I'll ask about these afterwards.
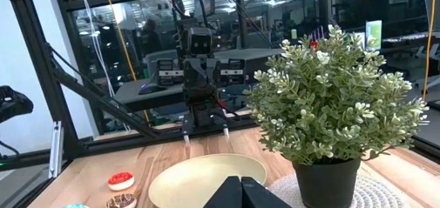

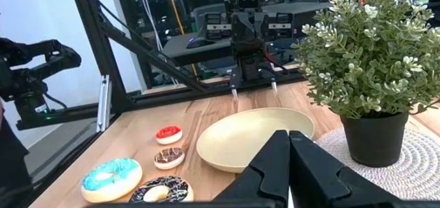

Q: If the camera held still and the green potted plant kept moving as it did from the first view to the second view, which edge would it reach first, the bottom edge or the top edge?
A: the top edge
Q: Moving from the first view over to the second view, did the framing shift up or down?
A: down
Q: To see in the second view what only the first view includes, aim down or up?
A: up
